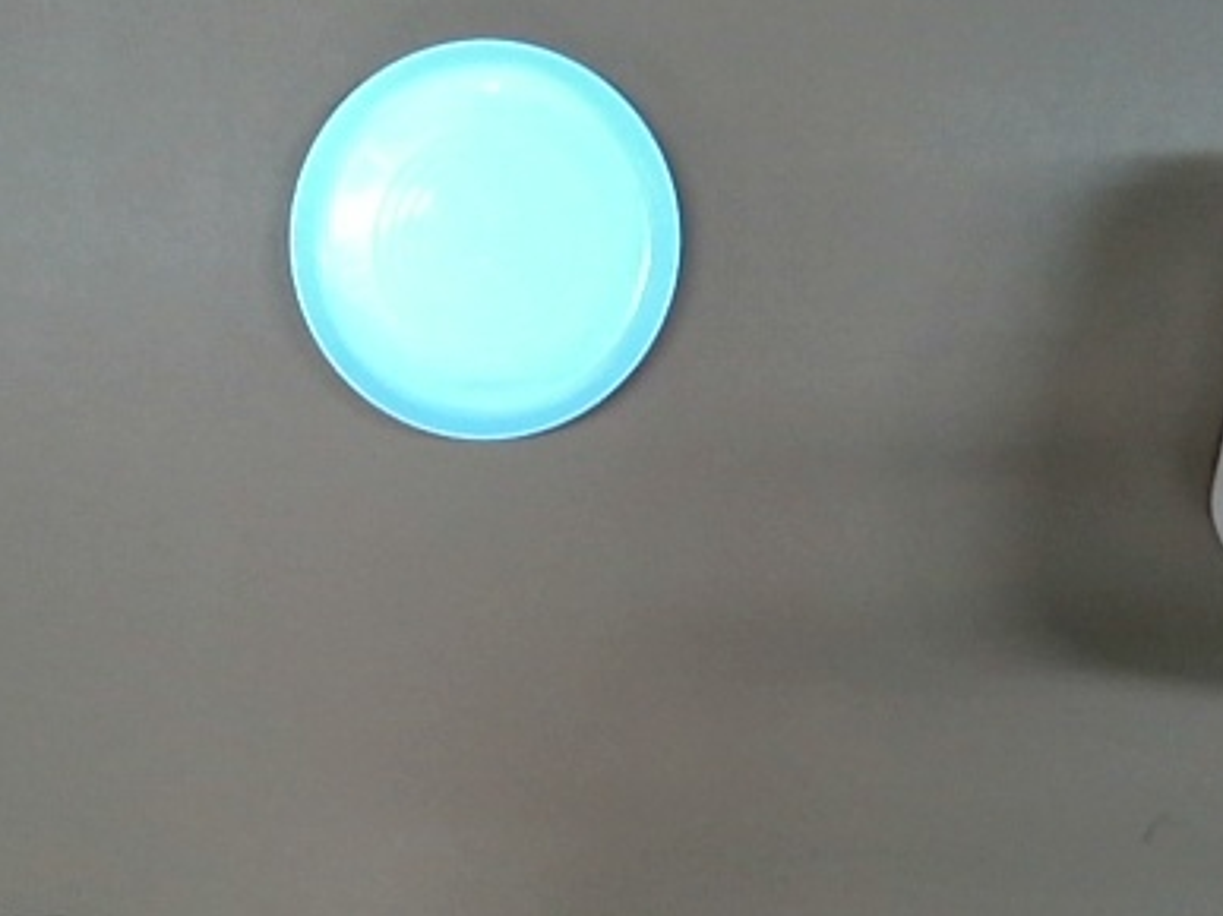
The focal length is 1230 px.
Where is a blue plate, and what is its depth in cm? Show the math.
Pixel: (481, 225)
Edges: (485, 42), (485, 437)
Size in pixels = 437 - 42 = 395 px
Real size ≈ 18.5 cm
Depth = focal length · real size / size in pixels = 1230 · 18.5 / 395 = 57.6 cm
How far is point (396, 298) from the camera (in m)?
0.599
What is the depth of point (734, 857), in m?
0.654
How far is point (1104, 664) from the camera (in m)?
0.625
